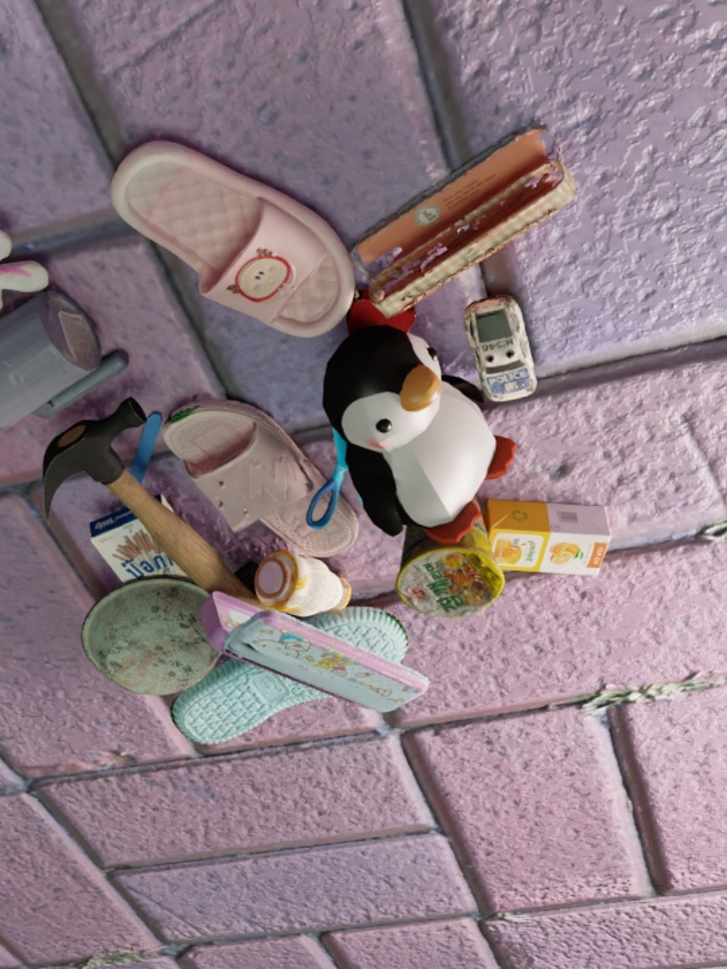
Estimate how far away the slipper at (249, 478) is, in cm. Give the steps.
Opposite edges: (192, 402), (324, 557)
Physical size across the view ≈ 19.4 cm
Size in pixels = √((324 − 192)² + (557 − 402)²) = 204 px
Focal length ≈ 1240 px
Distance = focal length × physical size ÷ size in pixels = 1240 × 19.4 ÷ 204 = 117.9 cm
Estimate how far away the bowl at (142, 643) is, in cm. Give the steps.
Opposite edges: (85, 653), (219, 653)
Physical size across the view ≈ 14.0 cm
Size in pixels = 219 − 85 = 134 px
Distance = focal length × physical size ÷ size in pixels = 1240 × 14.0 ÷ 134 = 129.6 cm
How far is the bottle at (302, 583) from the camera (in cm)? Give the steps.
Opposite edges: (255, 573), (350, 600)
Physical size across the view ≈ 10.0 cm
Size in pixels = √((350 − 255)² + (600 − 573)²) = 99 px
Distance = focal length × physical size ÷ size in pixels = 1240 × 10.0 ÷ 99 = 125.3 cm
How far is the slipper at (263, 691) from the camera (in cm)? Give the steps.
Opposite edges: (176, 727), (400, 620)
Physical size across the view ≈ 27.3 cm
Size in pixels = √((400 − 176)² + (727 − 620)²) = 248 px
Distance = focal length × physical size ÷ size in pixels = 1240 × 27.3 ÷ 248 = 136.5 cm
